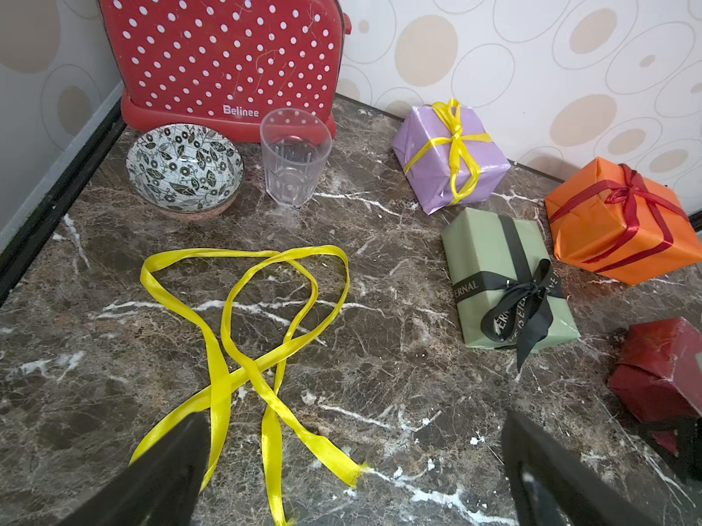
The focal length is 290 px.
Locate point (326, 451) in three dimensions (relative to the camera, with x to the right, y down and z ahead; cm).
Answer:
(-2.5, 17.7, 29.6)

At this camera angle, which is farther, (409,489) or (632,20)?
(632,20)

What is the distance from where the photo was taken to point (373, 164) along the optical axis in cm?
49.0

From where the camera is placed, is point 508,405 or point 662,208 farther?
point 662,208

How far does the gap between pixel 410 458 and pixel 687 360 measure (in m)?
0.402

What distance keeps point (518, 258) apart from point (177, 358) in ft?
1.400

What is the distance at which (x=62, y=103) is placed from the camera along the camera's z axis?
1.221 feet

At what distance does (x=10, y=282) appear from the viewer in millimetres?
290

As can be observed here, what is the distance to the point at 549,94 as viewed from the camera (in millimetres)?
532

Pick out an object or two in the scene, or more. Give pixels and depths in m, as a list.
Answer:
- black ribbon (524, 289): 0.361 m
- counter (391, 364): 0.356 m
- red white-dotted toaster (228, 55): 0.326 m
- olive green box (478, 246): 0.391 m

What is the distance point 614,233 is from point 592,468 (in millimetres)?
310

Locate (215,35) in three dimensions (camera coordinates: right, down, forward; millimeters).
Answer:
(-141, -222, 309)

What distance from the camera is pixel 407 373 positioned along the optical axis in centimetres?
35.7

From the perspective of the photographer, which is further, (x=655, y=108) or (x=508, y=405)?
(x=655, y=108)

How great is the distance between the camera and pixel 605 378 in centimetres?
44.0

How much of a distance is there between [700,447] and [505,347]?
193 mm

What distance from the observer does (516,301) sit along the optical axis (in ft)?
1.144

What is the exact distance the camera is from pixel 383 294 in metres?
0.393
